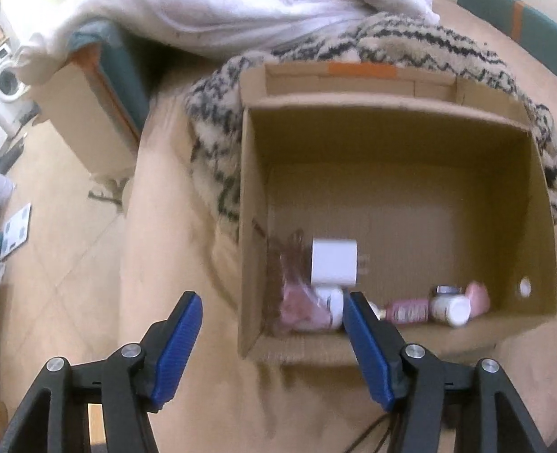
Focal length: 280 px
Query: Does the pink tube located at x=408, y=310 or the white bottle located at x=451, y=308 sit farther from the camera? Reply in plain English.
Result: For the pink tube located at x=408, y=310 versus the white bottle located at x=451, y=308, the deeper object is the pink tube.
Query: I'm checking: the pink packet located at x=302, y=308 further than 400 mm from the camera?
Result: Nope.
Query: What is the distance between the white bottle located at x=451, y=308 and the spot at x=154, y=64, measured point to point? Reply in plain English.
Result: The segment joining the white bottle located at x=451, y=308 and the spot at x=154, y=64 has a length of 660 mm.
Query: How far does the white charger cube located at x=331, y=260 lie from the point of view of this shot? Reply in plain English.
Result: Looking through the camera, the white charger cube located at x=331, y=260 is about 246 mm away.
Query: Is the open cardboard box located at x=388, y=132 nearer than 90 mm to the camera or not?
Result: Nope.
